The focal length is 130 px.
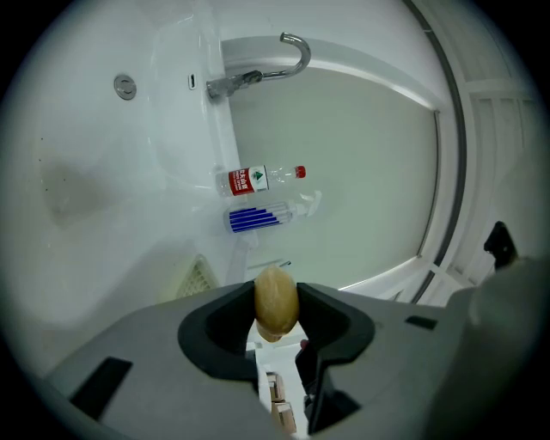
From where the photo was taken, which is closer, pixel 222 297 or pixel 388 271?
pixel 222 297

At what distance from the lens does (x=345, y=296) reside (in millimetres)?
63

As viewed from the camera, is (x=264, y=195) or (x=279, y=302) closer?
(x=279, y=302)

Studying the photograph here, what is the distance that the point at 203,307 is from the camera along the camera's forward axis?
0.177 ft

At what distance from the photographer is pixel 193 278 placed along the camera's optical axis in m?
0.141

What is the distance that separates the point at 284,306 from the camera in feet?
0.263

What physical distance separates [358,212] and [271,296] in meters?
0.825

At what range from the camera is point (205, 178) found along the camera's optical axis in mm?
258

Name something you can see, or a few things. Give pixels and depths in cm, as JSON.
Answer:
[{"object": "pale ribbed soap dish", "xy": [199, 277], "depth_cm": 15.5}]

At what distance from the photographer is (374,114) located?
0.511 m

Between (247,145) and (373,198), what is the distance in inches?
30.83

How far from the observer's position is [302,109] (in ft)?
1.581

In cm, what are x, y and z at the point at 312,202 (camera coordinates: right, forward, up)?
(9.3, 31.0, 4.1)

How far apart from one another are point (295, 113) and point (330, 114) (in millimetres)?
181

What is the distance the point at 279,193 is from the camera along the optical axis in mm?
613

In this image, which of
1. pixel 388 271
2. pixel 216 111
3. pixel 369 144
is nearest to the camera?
pixel 216 111

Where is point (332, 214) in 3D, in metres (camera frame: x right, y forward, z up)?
(0.324, 0.693, 0.026)

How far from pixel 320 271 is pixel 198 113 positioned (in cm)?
99.3
